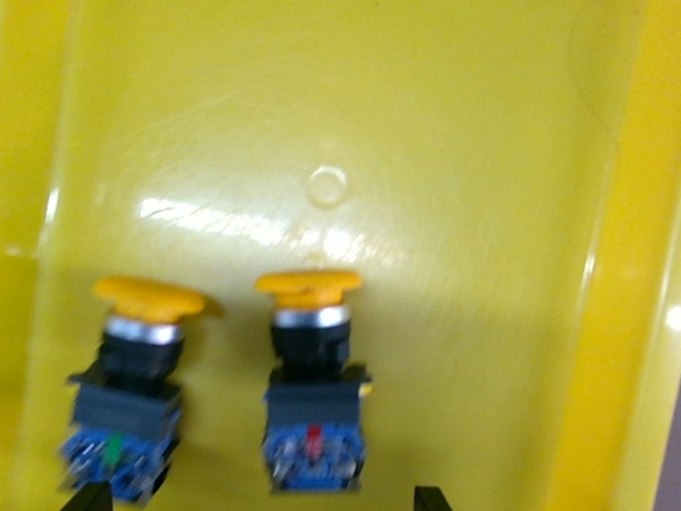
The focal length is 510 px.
Aiming the tool tip at the yellow tray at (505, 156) without moving forward requires 9.1 centimetres to the right and 11.6 centimetres up.
To bring the tool in line with the yellow-capped button at (153, 302), nudge it left.
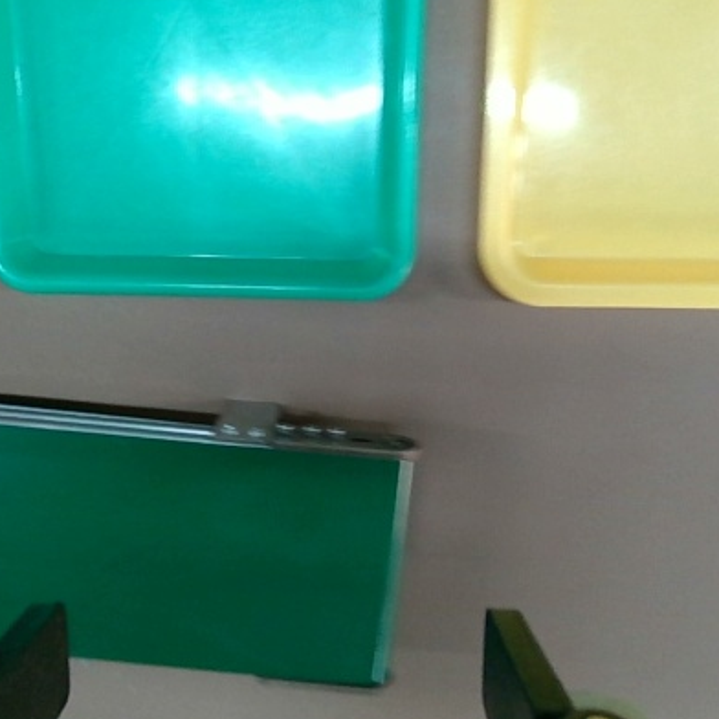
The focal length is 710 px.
Aiming the tool tip at the green tray at (191, 98) without moving forward requires 6.6 centimetres to the left and 18.6 centimetres up.
To bring the tool in line with the yellow tray at (697, 131), nudge it right.
